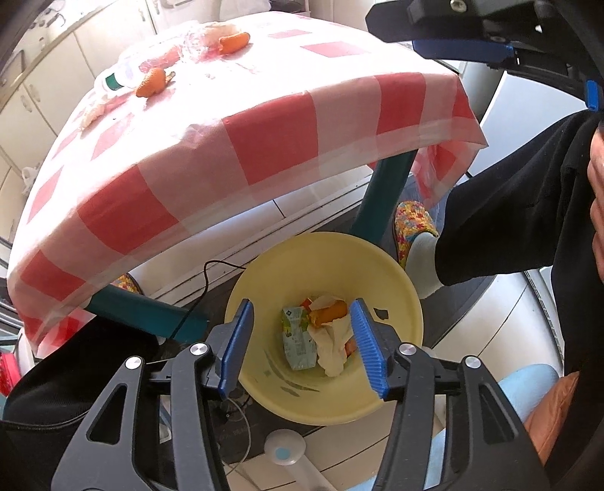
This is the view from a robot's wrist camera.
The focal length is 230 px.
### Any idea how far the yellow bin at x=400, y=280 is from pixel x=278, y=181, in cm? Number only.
17.7

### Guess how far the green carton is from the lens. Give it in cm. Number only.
41.2

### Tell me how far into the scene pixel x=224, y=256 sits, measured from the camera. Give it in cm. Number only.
54.4

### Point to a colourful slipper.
x=413, y=227

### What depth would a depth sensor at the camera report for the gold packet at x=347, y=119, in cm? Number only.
not in frame

